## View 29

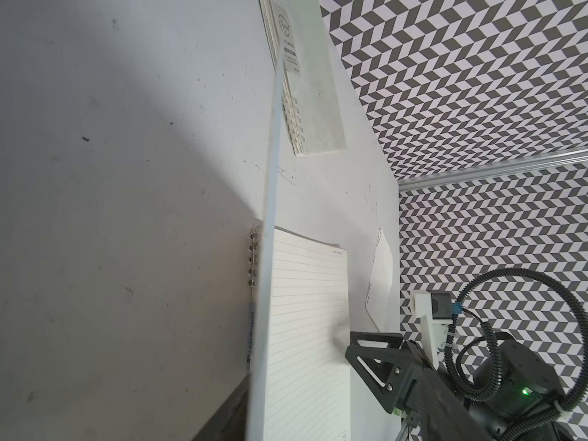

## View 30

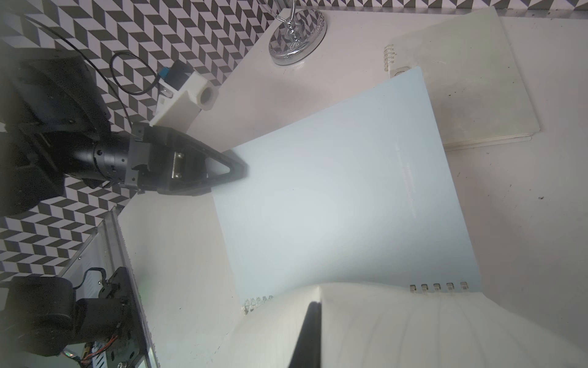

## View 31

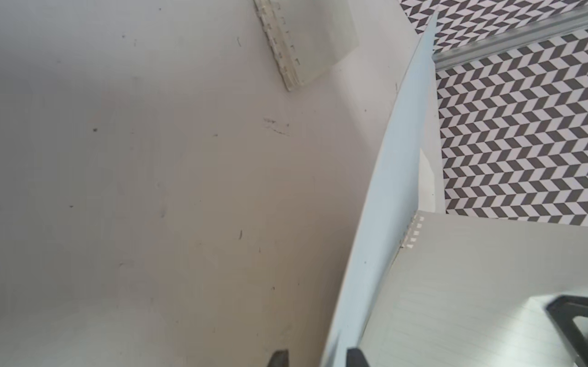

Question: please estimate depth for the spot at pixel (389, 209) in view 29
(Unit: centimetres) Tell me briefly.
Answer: Looks like 74 centimeters.

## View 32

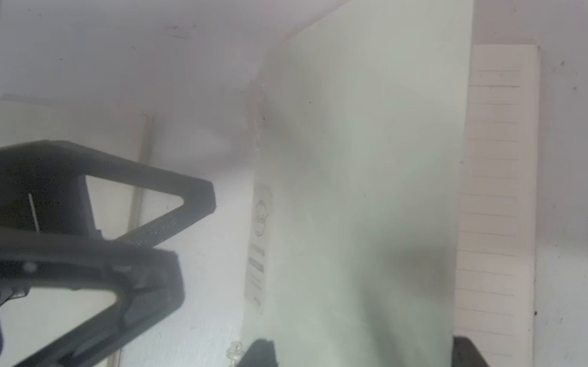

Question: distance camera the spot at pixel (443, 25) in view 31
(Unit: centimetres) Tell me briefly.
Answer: Depth: 66 centimeters.

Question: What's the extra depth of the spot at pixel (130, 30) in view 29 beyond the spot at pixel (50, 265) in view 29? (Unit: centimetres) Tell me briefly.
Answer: Around 4 centimeters, I think.

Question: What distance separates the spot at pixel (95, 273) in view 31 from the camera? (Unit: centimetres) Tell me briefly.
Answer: Roughly 13 centimeters.

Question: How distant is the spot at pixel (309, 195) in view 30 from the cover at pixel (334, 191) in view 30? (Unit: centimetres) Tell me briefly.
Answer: About 3 centimeters.

